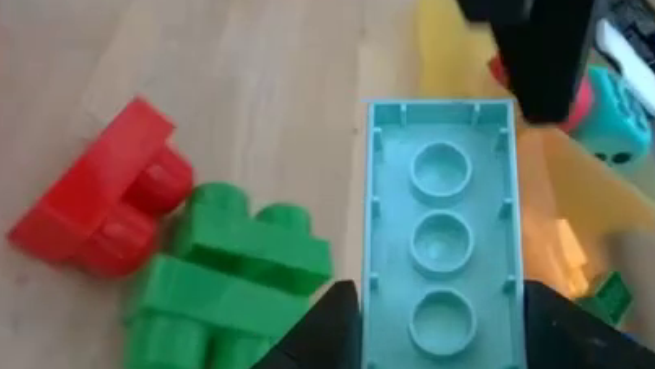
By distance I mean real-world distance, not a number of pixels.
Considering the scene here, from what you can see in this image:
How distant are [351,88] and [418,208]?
0.845 ft

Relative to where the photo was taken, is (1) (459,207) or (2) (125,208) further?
(2) (125,208)

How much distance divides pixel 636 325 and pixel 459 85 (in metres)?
0.256

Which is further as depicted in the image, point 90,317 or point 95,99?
point 95,99

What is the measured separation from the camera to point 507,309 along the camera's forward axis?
96 millimetres

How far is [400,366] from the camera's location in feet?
0.311

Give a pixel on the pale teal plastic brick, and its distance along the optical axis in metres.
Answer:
[444, 252], 0.103 metres

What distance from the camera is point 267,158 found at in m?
0.283

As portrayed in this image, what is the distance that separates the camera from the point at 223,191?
0.727 ft

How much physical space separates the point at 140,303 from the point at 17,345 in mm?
41

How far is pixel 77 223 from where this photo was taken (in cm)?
17.9

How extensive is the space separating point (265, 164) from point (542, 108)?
0.173 m

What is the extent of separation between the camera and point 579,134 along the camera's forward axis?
0.437 m

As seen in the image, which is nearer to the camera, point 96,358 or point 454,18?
point 96,358

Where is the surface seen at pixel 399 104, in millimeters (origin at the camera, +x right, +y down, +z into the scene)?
(16, -17, 116)

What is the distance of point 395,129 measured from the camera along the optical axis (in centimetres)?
11.8

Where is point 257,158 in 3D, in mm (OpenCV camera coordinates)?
(-35, -13, 280)

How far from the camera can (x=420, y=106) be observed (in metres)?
0.115
